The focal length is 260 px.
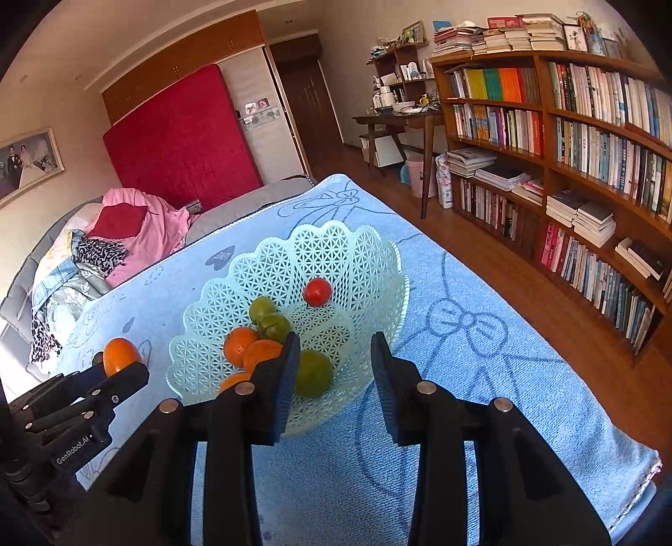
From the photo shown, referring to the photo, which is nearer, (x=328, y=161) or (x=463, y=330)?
(x=463, y=330)

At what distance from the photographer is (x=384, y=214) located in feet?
1.25

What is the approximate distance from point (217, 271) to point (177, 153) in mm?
3018

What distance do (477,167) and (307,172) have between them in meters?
2.46

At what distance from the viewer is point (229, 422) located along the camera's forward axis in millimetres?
61

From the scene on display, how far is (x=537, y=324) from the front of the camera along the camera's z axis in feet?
2.81

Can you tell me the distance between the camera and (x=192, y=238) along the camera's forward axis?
1666 millimetres

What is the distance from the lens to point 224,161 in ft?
8.67

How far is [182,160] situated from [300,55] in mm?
3163

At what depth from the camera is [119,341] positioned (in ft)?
0.46

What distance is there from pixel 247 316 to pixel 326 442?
16.2 cm

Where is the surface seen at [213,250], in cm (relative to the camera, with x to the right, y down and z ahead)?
(-23.5, -5.0, 47.2)

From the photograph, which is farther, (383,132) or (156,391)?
(383,132)

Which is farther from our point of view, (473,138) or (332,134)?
(332,134)

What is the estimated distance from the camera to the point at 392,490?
0.11m

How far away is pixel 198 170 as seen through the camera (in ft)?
8.53

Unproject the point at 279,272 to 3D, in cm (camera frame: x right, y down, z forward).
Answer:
(-5.9, -0.4, 28.4)
